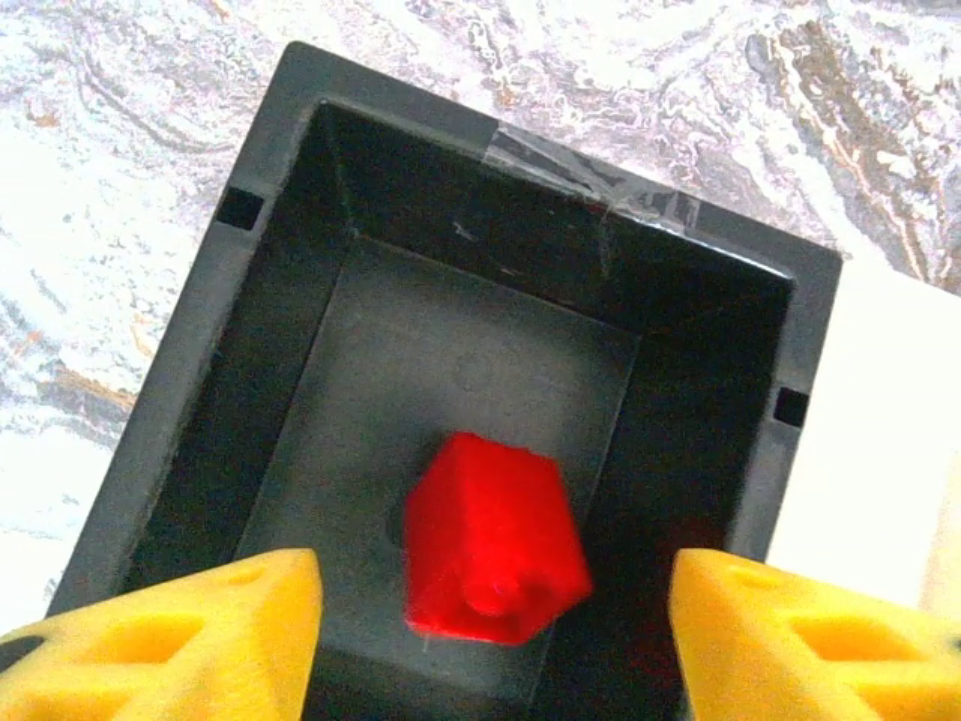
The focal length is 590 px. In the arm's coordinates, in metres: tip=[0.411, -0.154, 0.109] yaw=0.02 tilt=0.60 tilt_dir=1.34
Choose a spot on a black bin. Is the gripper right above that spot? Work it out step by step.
Black bin: pixel (418, 271)
Going straight down, the gripper lands at: (449, 516)
Offset right in the image ~ -0.010 m
Offset up in the image ~ 0.075 m
Image right, in the arm's axes = (cos(yaw), sin(yaw)) = (cos(0.02), sin(0.02)) = (1.000, 0.020)
Image up, in the arm's axes = (-sin(yaw), cos(yaw)) = (-0.020, 1.000)
Move = offset right * image right + offset up * image up = -0.010 * (1.000, 0.020) + 0.075 * (-0.020, 1.000) = (-0.011, 0.075) m
Target = tip + move = (0.411, -0.154) + (-0.011, 0.075) = (0.400, -0.079) m
Distance to move = sqrt((-0.011)**2 + 0.075**2) = 0.076 m
Lined up (within 0.02 m)? 0.076 >= 0.02, so no
